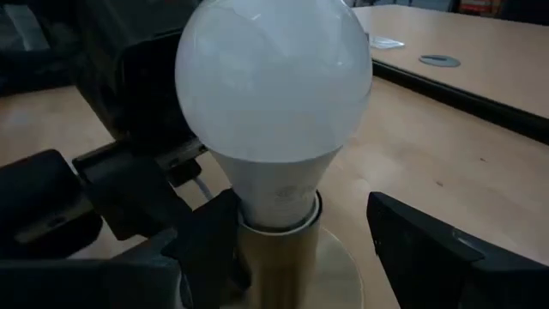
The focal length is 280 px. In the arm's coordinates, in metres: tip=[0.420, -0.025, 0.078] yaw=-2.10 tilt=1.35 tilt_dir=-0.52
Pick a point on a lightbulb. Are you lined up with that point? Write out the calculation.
Lightbulb: at (273, 63)
Spot straight below the gripper: (303, 214)
Offset right in the image ≈ -0.010 m
Offset up in the image ≈ -0.017 m (measured parallel to the ground, though from here the point appears above the landing spot)
Image right, in the arm's axes = (cos(yaw), sin(yaw)) = (cos(-2.10), sin(-2.10)) = (-0.505, -0.863)
Image up, in the arm's axes = (-sin(yaw), cos(yaw)) = (0.863, -0.505)
Move = offset right × image right + offset up × image up = -0.010 × (-0.505, -0.863) + (-0.017) × (0.863, -0.505) = (-0.010, 0.017) m
Goal = tip + move = (0.420, -0.025) + (-0.010, 0.017) = (0.410, -0.008) m
Length of the move = √((-0.010)² + 0.017²) = 0.01972 m
Lined up (within 0.02 m)? 0.01972 < 0.02, so yes
